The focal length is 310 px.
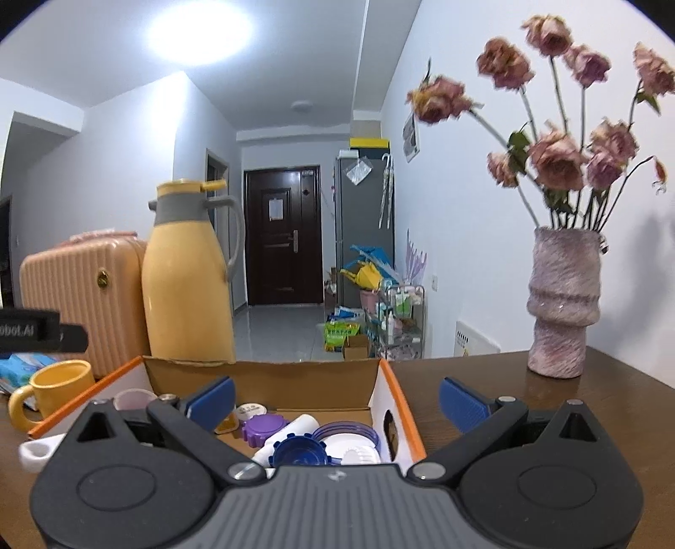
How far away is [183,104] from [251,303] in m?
3.111

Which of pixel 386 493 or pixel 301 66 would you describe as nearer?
pixel 386 493

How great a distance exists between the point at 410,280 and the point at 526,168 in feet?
6.575

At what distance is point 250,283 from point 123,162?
2742mm

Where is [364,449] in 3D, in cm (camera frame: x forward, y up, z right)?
(28.8, -14.3, 2.6)

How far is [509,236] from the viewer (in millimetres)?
949

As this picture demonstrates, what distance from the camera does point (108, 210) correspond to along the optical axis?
91.81 inches

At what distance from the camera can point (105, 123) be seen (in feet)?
7.087

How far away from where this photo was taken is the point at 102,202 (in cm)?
231.3

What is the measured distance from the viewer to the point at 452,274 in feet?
5.018

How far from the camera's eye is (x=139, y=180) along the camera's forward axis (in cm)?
230.3

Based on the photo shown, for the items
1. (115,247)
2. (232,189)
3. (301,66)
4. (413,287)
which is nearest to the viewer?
(115,247)

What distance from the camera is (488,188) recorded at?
106.0 centimetres

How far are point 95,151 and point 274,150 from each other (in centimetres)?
270.2

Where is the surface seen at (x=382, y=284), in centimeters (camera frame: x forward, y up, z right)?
(227.5, 15.3, 31.8)

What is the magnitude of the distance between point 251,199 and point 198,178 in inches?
64.39

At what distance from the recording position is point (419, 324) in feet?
6.574

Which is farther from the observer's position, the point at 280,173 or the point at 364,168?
the point at 280,173

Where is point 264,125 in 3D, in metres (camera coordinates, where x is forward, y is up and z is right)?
(3.900, 2.581, -1.069)

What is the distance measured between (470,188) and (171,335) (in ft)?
4.198

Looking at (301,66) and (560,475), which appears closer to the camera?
(560,475)

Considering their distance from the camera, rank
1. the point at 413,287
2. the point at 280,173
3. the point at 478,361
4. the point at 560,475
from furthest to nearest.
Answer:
the point at 280,173 → the point at 413,287 → the point at 478,361 → the point at 560,475

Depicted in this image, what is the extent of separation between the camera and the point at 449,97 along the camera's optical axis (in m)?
0.277
